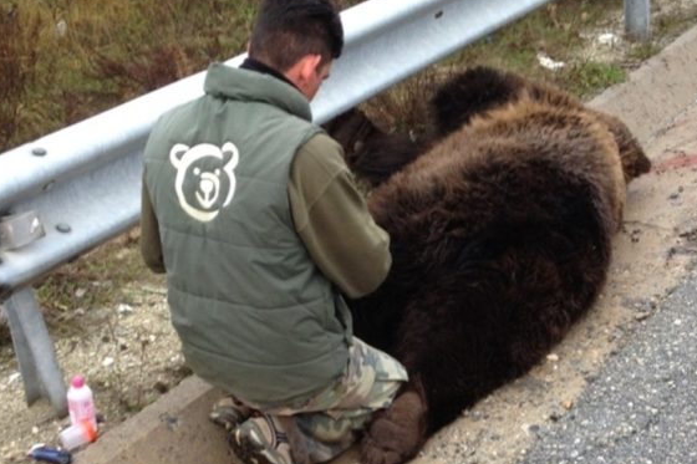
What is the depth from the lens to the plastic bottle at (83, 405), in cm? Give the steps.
Edges: (77, 375), (85, 426)
Physical span across the line of sight ≈ 17.7 cm
Span in the image = √((85 - 77)² + (426 - 375)²) = 52 px
Focal length ≈ 1150 px
Distance = focal length · physical span / span in the image = 1150 · 17.7 / 52 = 391.4 cm
